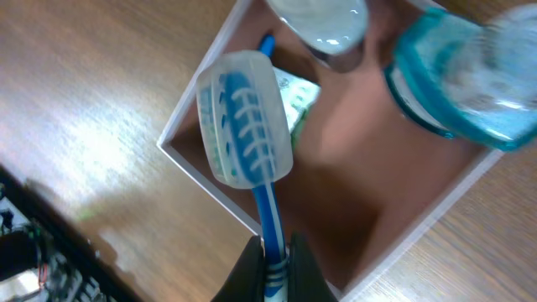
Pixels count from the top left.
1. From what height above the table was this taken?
It's 281 mm up.
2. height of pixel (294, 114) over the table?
It's 28 mm up.
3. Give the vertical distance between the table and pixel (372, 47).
It's 0 mm up.
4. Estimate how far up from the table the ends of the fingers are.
The tips are 195 mm up.
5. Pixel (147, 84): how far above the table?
It's 0 mm up.
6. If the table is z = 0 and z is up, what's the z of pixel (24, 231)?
It's 38 mm up.
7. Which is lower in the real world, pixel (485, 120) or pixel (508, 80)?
Pixel (485, 120) is lower.
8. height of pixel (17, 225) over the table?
It's 30 mm up.
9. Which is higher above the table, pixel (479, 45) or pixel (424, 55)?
It's pixel (479, 45).
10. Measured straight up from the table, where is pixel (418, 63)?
It's 132 mm up.
